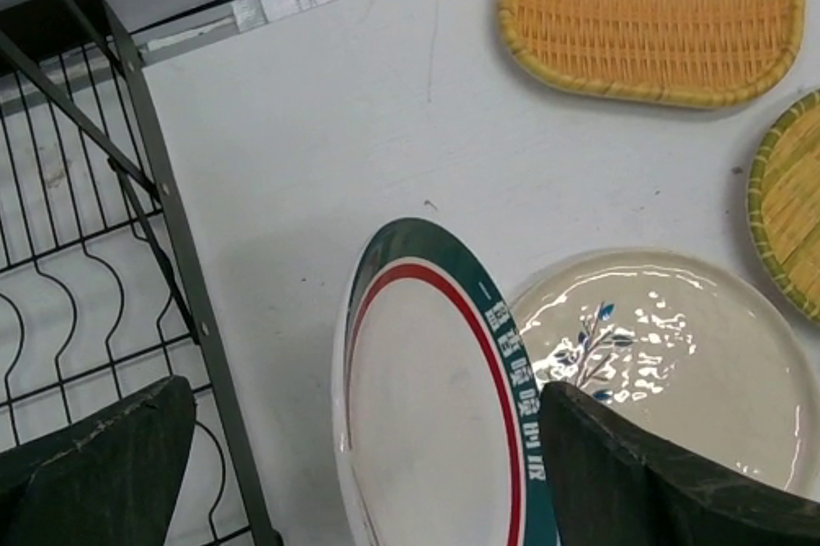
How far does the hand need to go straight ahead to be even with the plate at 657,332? 169 mm
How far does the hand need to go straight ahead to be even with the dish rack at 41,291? 205 mm
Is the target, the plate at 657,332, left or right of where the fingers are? right
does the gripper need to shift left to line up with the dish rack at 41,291 yep
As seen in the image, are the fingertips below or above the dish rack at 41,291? below
